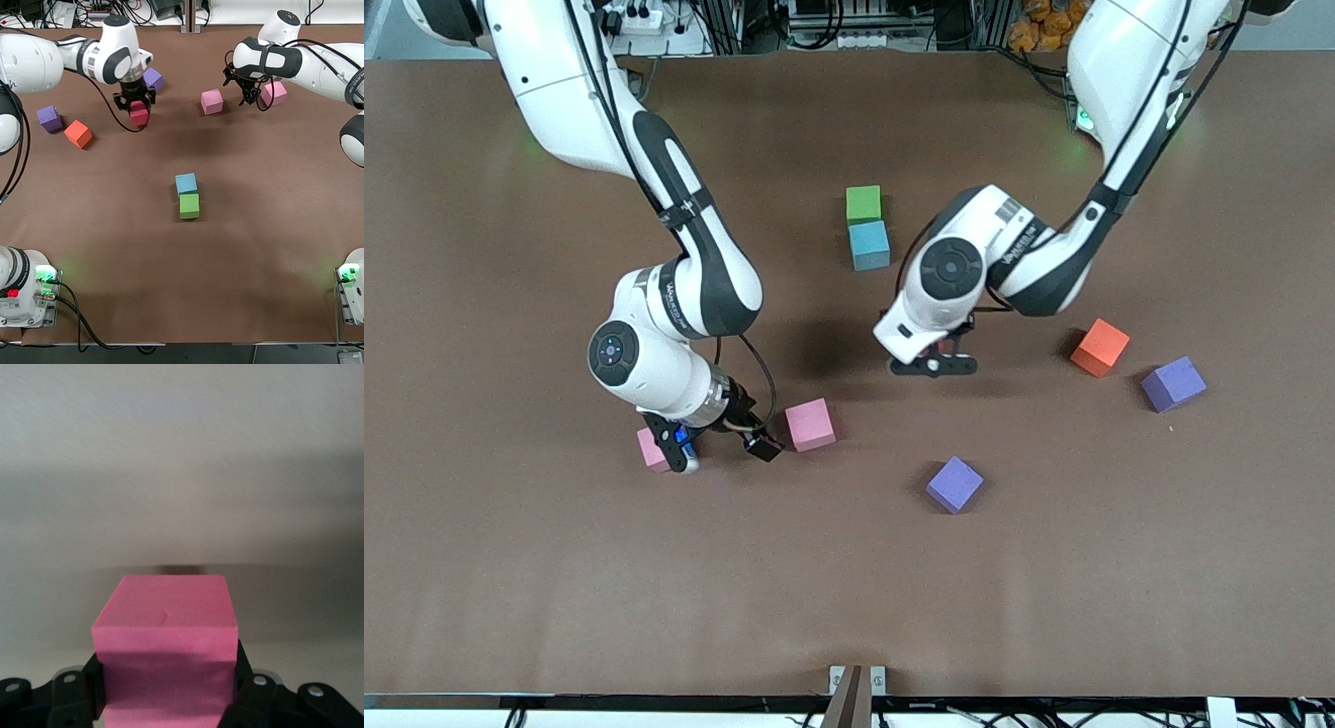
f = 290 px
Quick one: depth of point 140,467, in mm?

180mm

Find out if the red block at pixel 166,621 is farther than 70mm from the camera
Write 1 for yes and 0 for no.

1

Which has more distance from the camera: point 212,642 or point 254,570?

Point 254,570

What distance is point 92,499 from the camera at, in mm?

187mm

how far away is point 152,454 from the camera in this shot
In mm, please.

177mm

